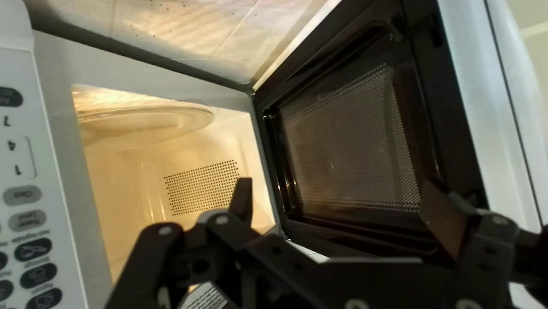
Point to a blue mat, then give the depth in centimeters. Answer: Not in view.
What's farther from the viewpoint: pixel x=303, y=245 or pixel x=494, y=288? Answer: Pixel x=303, y=245.
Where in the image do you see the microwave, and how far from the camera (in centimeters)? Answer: x=124, y=184, 56.3 cm
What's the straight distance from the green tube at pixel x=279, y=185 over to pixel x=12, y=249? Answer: Not found.
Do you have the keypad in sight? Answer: Yep.
